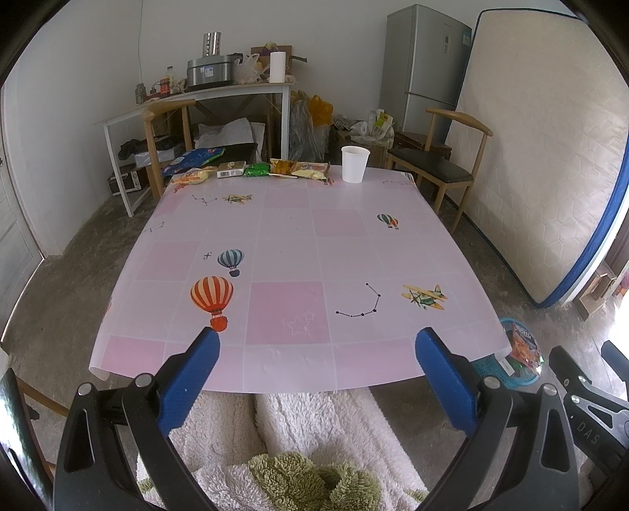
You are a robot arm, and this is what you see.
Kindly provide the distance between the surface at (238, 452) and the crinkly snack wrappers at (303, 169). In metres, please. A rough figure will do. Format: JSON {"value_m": 0.59}
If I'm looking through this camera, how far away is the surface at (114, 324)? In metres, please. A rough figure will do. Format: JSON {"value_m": 0.24}
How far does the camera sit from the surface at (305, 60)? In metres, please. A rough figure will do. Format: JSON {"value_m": 1.59}
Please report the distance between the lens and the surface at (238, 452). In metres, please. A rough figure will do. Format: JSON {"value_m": 0.19}
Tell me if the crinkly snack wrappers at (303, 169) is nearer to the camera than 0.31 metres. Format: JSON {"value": false}
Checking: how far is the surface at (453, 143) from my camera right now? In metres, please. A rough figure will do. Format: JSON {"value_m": 1.50}
